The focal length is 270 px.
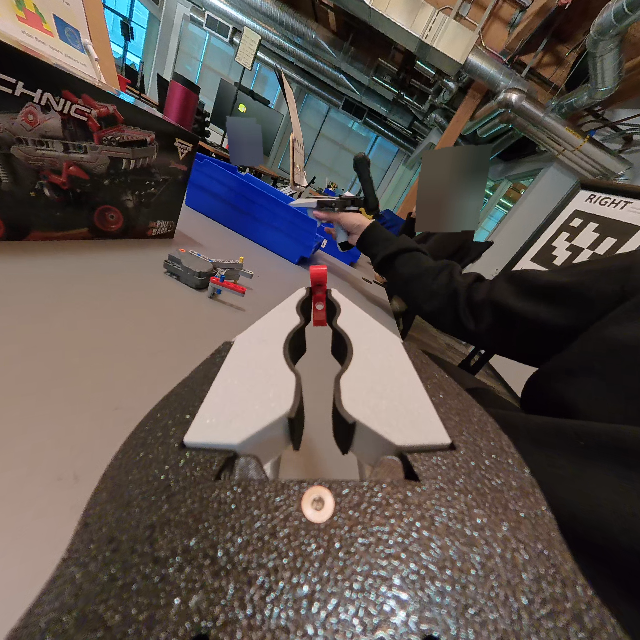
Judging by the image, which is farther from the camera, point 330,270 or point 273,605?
point 330,270

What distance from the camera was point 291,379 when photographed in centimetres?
8.1

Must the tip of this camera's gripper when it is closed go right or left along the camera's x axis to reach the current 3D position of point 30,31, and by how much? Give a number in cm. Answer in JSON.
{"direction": "left", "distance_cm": 30.4}

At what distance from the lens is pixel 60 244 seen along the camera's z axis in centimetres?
26.1

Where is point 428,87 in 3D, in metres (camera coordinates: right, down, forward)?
(1.799, -3.862, 4.467)

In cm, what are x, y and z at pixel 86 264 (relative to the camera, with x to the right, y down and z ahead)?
(-22.0, -5.2, 25.4)

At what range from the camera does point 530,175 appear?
382.9 cm

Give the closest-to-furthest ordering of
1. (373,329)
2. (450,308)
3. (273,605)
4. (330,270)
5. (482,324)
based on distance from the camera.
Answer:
(273,605)
(373,329)
(482,324)
(450,308)
(330,270)

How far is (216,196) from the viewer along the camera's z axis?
21.38 inches

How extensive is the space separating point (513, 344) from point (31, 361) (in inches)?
22.75

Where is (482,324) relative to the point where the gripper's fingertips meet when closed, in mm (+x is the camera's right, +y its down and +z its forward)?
(293, 23, 331)

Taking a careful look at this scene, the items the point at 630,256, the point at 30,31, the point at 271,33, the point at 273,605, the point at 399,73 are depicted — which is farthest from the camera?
the point at 271,33

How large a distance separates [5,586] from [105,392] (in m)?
0.088

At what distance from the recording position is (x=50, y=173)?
0.230 m

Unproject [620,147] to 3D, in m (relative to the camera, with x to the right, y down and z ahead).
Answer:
(3.563, -2.045, 3.184)

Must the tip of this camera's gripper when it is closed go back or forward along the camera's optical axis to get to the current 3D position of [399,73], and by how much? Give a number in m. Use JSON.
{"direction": "forward", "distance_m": 4.382}

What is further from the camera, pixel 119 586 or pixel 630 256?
pixel 630 256

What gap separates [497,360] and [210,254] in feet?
13.574

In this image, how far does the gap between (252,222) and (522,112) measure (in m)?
3.759

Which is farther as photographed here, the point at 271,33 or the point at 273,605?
the point at 271,33

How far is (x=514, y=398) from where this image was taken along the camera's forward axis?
2901 mm

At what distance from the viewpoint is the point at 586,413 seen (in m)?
0.271

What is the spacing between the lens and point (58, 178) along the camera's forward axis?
23.6cm

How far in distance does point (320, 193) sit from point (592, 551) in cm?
355.7

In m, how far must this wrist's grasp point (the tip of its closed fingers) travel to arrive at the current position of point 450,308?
0.453

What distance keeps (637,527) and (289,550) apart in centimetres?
29.0

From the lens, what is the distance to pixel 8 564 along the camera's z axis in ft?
0.315
